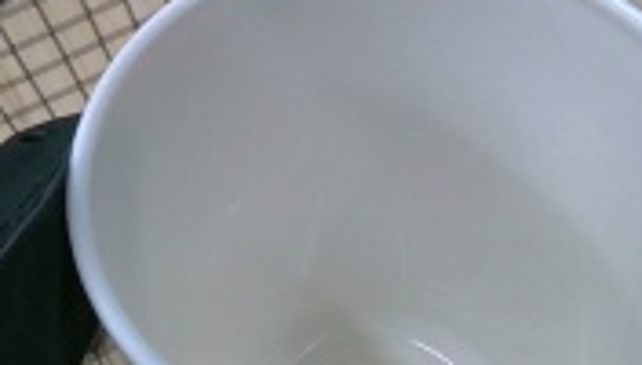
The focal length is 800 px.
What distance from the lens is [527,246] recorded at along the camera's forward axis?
0.124 meters

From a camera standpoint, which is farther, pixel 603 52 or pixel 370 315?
pixel 370 315

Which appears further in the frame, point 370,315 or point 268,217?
point 370,315

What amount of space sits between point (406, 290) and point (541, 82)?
56mm

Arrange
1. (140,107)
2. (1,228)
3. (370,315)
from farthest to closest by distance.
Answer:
1. (370,315)
2. (140,107)
3. (1,228)

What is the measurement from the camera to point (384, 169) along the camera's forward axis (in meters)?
0.129

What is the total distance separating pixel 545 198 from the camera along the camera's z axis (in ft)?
0.382

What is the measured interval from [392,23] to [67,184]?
49 millimetres

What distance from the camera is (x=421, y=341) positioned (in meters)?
0.152

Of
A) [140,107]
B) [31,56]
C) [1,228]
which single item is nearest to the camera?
[1,228]

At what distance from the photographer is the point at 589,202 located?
10.7cm

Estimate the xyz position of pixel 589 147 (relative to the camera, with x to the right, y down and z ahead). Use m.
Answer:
(0.035, -0.005, 0.103)

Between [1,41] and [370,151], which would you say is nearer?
[370,151]

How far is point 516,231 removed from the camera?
0.410 ft

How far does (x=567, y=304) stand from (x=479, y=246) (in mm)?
19

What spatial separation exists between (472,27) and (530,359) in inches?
2.29

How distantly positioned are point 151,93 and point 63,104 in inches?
13.98

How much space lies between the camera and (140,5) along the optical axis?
46.7cm

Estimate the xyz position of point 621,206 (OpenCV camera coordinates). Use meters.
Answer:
(0.038, 0.003, 0.100)

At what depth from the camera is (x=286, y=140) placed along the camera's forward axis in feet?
0.386

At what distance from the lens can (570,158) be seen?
107 millimetres

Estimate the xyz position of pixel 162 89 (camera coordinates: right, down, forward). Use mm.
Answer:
(-19, -11, 93)

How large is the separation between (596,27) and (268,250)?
0.063 metres
